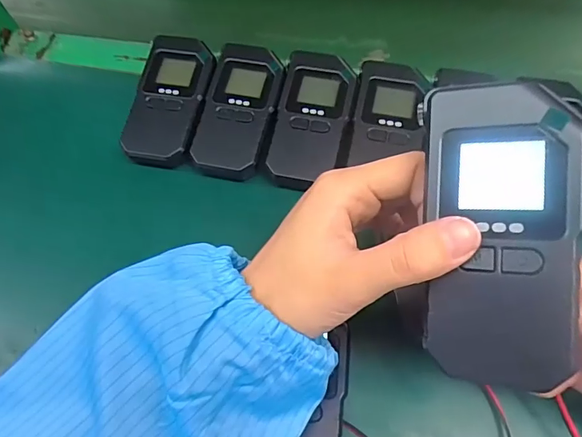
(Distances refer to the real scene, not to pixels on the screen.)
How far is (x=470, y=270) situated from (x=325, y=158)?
0.172 metres

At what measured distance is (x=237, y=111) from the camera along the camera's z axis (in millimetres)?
351

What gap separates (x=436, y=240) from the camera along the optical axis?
0.174 m

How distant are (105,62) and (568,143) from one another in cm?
36.9

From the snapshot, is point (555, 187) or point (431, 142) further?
point (431, 142)

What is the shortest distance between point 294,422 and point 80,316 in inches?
4.78

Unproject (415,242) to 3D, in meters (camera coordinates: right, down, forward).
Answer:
(0.048, 0.009, 0.175)

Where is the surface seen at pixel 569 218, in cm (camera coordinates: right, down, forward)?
(10.3, 0.0, 16.6)

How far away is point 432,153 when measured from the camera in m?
0.190

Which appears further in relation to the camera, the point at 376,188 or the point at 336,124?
the point at 336,124

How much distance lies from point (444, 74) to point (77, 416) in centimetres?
33.5

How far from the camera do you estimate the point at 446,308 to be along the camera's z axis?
0.183 metres

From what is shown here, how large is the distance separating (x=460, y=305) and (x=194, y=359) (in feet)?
0.379

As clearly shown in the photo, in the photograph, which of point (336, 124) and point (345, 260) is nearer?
point (345, 260)

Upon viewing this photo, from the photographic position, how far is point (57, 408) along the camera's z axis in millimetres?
220

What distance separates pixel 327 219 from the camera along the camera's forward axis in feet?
0.670

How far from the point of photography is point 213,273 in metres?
0.225

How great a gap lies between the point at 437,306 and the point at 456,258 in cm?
2.3

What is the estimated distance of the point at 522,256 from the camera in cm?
17.2

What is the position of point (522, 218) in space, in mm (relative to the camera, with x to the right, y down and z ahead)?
(89, 0, 174)

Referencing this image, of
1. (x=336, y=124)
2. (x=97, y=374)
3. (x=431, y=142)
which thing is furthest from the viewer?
(x=336, y=124)

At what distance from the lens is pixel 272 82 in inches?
14.08

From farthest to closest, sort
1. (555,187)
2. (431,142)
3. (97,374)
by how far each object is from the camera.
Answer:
(97,374) > (431,142) > (555,187)
